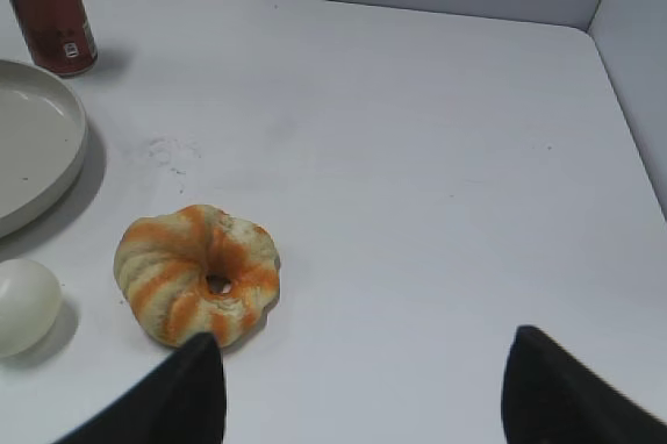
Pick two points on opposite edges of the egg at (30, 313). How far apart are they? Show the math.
Physical size ≈ 5.3 cm
Endpoints: (30, 260), (30, 345)
Size in the image = 345 - 260 = 85 px
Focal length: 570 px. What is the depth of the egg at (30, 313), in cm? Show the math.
Distance = focal length × physical size / size in the image = 570 × 5.3 / 85 = 35.5 cm
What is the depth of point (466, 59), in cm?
60.6
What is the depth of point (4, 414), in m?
0.340
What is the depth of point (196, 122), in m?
0.506
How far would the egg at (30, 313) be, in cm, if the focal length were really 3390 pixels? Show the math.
Distance = focal length × physical size / size in the image = 3390 × 5.3 / 85 = 211.4 cm
